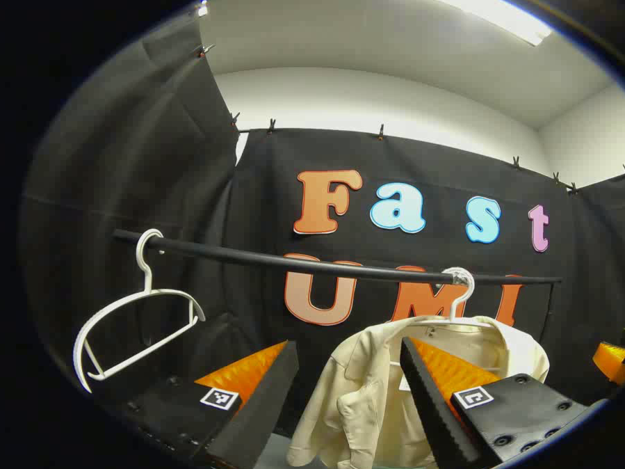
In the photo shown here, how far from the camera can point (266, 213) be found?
0.952 m

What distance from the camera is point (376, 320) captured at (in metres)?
0.774

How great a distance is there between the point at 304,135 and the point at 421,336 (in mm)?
1088

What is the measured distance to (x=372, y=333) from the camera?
0.317 meters

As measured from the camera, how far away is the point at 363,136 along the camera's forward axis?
3.170 ft

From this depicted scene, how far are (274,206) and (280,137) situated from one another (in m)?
0.446

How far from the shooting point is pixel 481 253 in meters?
0.707

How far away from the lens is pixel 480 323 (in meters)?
0.235

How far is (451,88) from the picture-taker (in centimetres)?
133.3

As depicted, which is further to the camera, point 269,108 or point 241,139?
point 269,108

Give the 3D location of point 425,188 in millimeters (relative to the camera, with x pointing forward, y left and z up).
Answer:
(846, -480, 232)

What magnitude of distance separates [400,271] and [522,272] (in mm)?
887

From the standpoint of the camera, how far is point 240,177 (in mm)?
987

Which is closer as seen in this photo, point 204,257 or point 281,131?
point 204,257

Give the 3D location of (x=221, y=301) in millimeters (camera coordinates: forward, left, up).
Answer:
(776, 362, -287)

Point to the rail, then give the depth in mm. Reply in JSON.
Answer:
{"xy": [336, 266], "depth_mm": 257}

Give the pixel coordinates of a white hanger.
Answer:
[470, 282]

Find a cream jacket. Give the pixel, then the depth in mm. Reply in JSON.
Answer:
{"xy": [384, 385], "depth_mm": 263}

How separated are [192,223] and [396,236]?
77.4 centimetres

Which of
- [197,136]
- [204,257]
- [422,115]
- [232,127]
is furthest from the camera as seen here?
[422,115]
